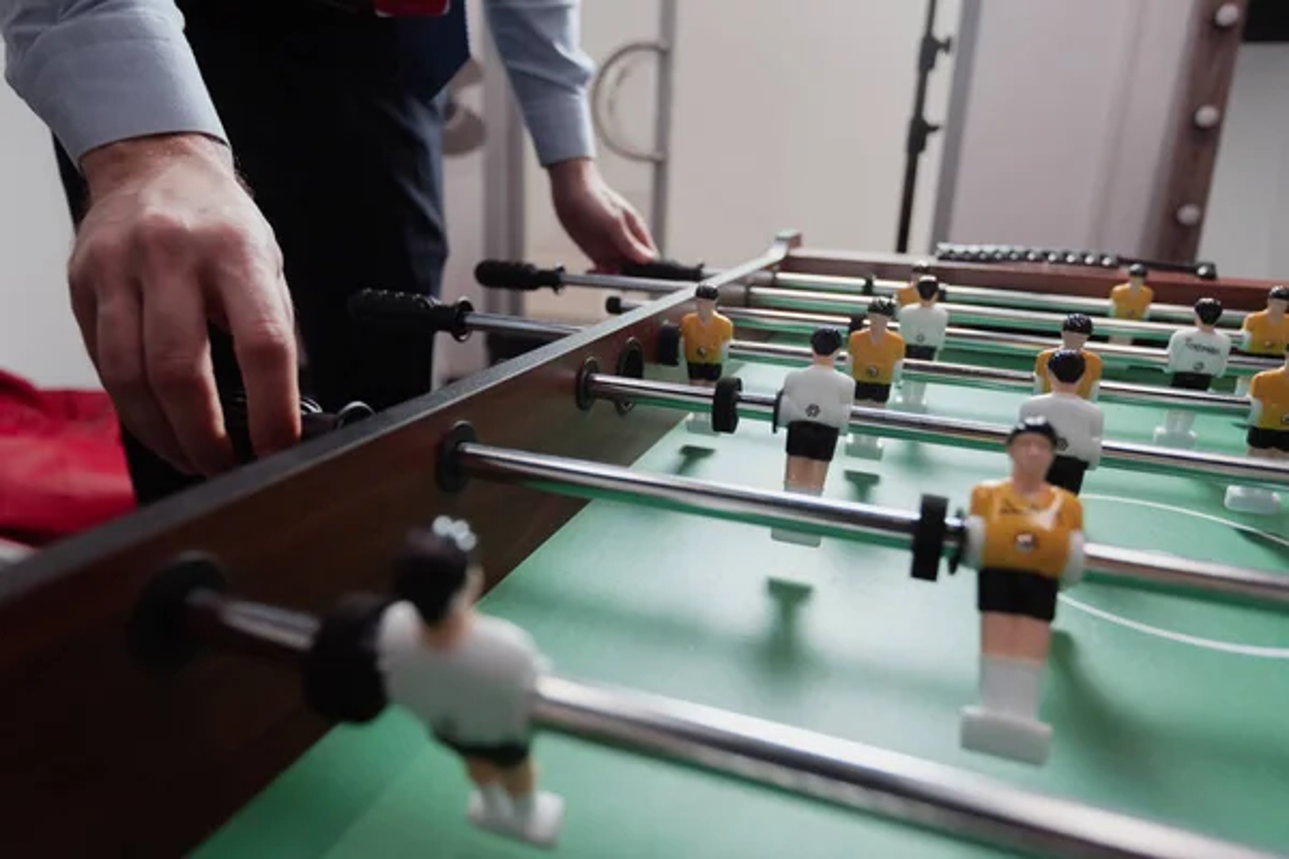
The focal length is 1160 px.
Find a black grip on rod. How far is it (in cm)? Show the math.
Location: (411, 312)
Opposite edges: (349, 306), (465, 318)
Size in the image = √((465 − 349)² + (318 − 306)²) = 117 px
Physical size ≈ 10.0 cm
Depth = focal length × physical size ÷ size in the image = 1160 × 10.0 ÷ 117 = 99.1 cm
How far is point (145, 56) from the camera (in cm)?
73.3
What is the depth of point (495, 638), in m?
0.441
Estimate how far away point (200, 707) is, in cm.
52.4
